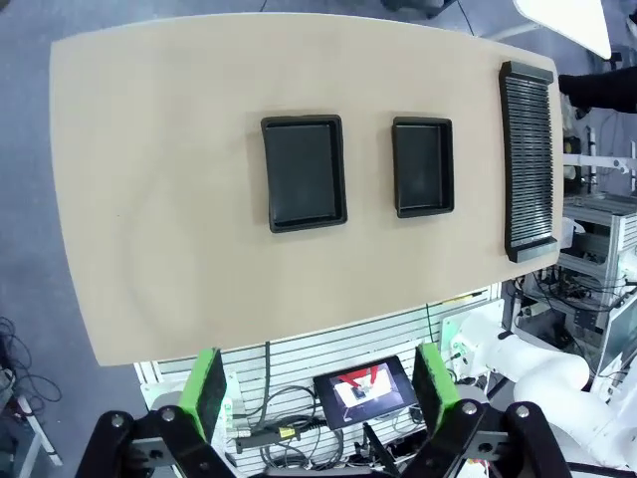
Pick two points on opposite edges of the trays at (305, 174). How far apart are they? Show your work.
True size ≈ 19.3 cm
Opposite edges: (300, 115), (310, 228)
Size in pixels = sqrt((310 - 300)^2 + (228 - 115)^2) = 113 px
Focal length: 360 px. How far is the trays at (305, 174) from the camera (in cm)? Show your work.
Depth = focal length * true size / size in pixels = 360 * 19.3 / 113 = 61.5 cm
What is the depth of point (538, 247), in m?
0.796
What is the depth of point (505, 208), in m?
0.788
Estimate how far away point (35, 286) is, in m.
1.232
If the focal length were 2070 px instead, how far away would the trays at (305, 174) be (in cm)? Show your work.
Depth = focal length * true size / size in pixels = 2070 * 19.3 / 113 = 353.5 cm
